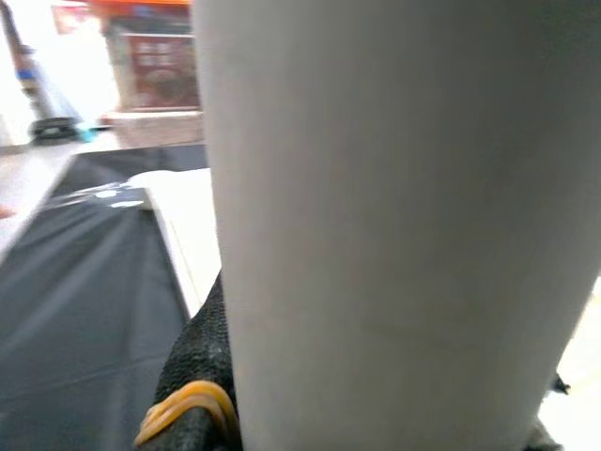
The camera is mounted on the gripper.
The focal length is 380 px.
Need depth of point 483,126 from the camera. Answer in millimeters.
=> 41 mm.
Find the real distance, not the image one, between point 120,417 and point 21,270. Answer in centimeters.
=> 20.1 cm.
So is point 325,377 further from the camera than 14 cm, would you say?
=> No.
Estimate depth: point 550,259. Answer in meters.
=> 0.048 m.
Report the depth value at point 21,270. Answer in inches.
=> 13.4 in.
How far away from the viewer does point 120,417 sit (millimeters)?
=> 222 mm.
